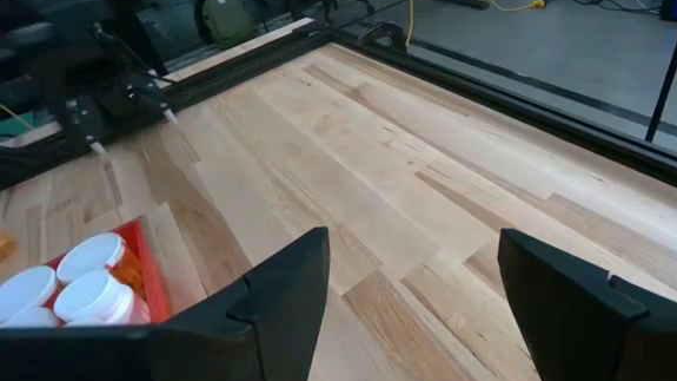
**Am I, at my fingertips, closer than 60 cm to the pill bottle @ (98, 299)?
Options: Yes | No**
Yes

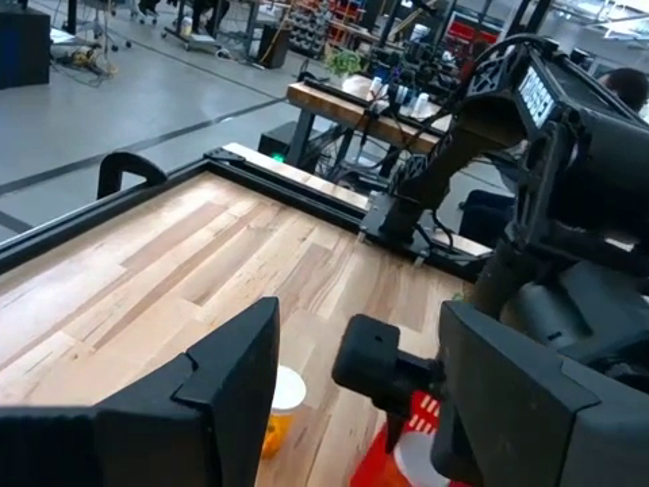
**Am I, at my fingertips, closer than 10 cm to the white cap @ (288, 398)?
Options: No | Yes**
No

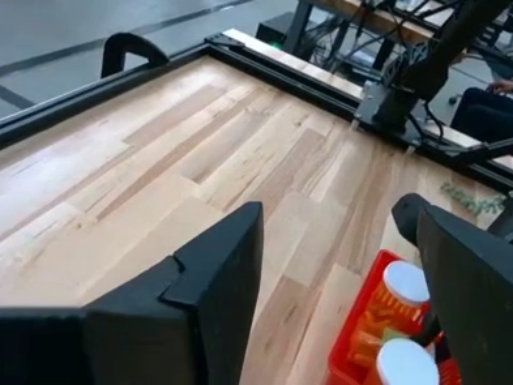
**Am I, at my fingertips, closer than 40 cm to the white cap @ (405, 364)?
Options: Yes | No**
Yes

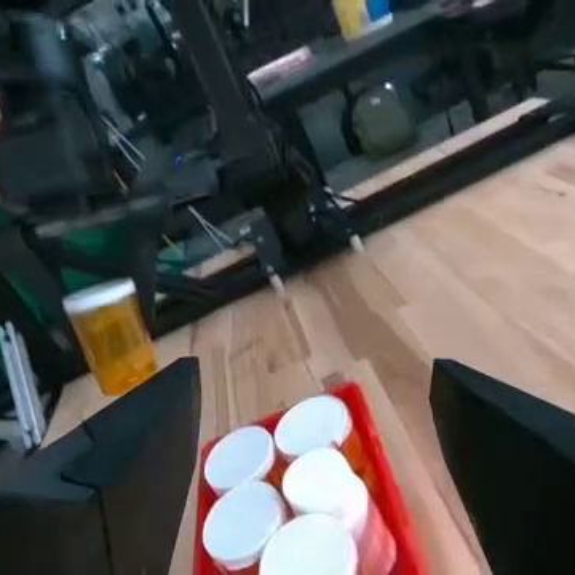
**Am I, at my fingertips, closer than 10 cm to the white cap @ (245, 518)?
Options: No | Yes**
No

